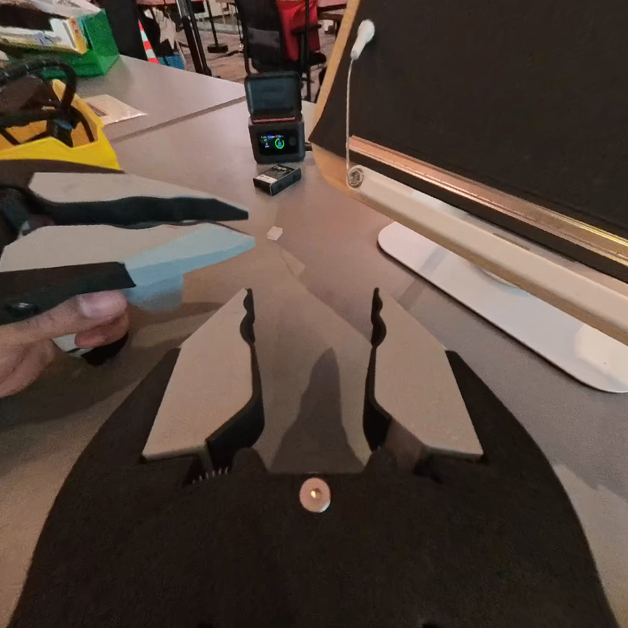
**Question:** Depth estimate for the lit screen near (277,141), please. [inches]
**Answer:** 14.3 in.

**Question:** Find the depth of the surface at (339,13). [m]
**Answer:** 1.874 m.

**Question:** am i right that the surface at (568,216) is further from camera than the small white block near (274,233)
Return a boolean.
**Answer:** False

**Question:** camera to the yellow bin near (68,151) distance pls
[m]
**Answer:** 0.200 m.

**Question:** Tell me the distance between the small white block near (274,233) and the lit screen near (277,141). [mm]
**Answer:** 175 mm.

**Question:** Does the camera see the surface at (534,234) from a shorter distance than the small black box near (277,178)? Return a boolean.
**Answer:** True

